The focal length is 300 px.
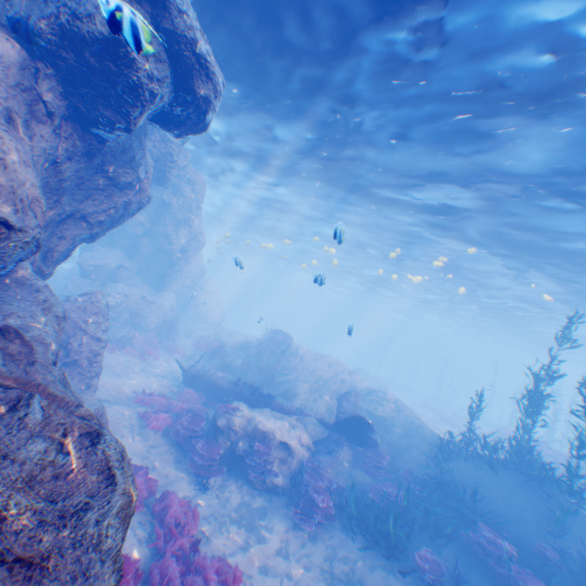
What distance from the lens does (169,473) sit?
10.5m

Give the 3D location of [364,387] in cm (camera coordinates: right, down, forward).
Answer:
(443, 586, 1873)

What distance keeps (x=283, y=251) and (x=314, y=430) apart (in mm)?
27797

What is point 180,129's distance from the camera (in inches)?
328

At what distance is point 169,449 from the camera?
11396mm

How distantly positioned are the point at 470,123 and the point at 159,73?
9.21m

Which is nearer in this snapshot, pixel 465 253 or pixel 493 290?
pixel 465 253

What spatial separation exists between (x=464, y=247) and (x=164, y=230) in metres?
20.2

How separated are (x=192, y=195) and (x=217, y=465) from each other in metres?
17.1

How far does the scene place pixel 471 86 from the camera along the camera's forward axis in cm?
856

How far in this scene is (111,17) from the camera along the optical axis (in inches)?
118

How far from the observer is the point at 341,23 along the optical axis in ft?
26.4

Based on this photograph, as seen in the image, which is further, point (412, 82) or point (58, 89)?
point (412, 82)

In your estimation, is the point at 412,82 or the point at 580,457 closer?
the point at 412,82

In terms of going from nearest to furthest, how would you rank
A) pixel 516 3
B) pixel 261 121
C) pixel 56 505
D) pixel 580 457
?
pixel 56 505 → pixel 516 3 → pixel 580 457 → pixel 261 121

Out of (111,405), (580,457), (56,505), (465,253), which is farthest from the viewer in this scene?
(465,253)

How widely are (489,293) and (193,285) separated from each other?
1060 inches

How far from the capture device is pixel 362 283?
41879 mm

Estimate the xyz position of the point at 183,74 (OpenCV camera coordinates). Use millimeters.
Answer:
(-2477, -4940, 6835)

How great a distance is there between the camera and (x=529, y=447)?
39.0 feet

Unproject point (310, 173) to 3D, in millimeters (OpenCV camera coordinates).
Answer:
(957, -6495, 16437)

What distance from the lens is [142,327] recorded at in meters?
20.9

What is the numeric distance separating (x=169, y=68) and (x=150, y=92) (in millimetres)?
722
